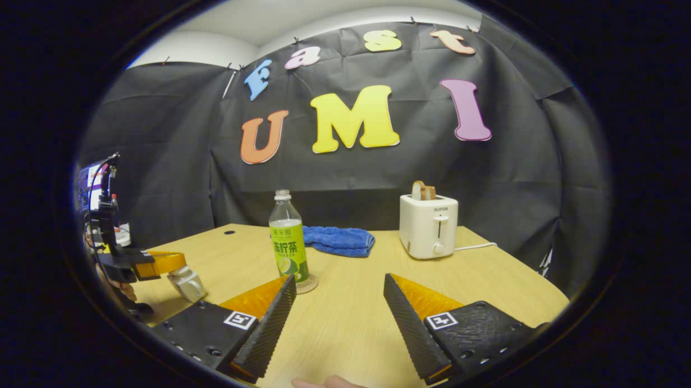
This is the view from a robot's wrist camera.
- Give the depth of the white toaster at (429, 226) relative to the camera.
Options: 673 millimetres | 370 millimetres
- 370 millimetres
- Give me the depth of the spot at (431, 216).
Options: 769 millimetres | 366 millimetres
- 366 millimetres
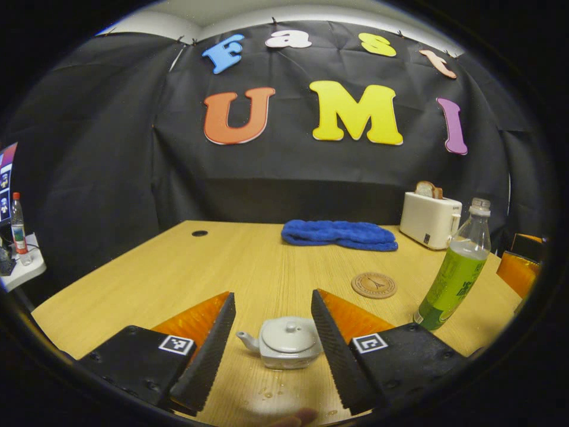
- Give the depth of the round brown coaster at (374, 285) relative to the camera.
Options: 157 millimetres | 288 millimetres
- 288 millimetres
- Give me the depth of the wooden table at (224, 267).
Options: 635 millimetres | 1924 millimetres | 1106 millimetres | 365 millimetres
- 365 millimetres
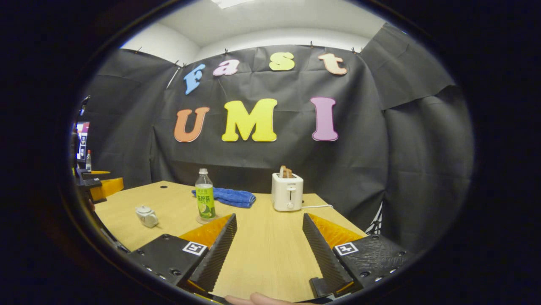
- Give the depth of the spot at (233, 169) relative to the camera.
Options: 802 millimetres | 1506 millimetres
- 802 millimetres
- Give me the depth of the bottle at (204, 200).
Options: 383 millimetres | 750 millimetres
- 383 millimetres
